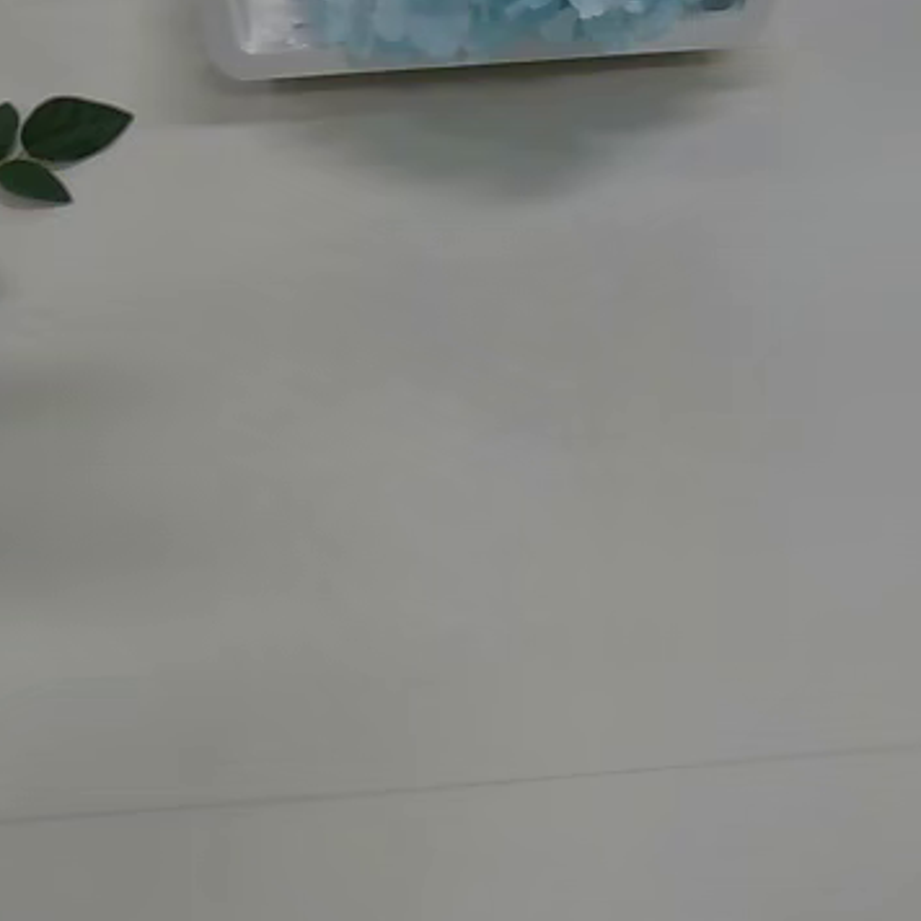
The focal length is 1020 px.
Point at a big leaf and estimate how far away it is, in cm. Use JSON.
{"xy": [65, 125], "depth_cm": 67.5}
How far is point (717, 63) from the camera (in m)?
0.689
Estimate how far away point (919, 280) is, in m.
0.574
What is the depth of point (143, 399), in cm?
55.3
